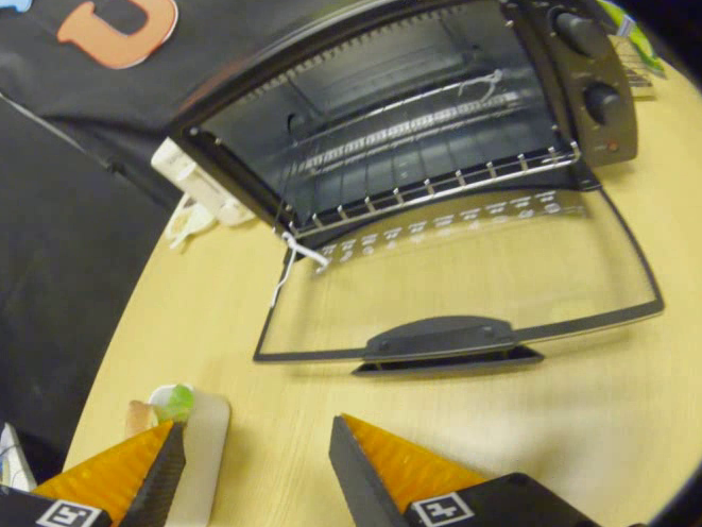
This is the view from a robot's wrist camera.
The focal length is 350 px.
Between the white plate at (203, 462) and the spot at pixel (475, 214), the one closer to the camera is the white plate at (203, 462).
Looking through the camera, the spot at pixel (345, 284) is about 0.292 m away.
The distance between the lens and the spot at pixel (44, 215) is 0.633 m.
Of the spot at pixel (39, 421) and the spot at pixel (242, 413), the more distant from the viewpoint is the spot at pixel (39, 421).
In camera coordinates, the spot at pixel (429, 318) has a depth of 0.232 m.
The scene depth at the spot at pixel (80, 476) is 0.062 m.
From the spot at pixel (39, 421) to the white plate at (203, 462) it is 0.909 m.
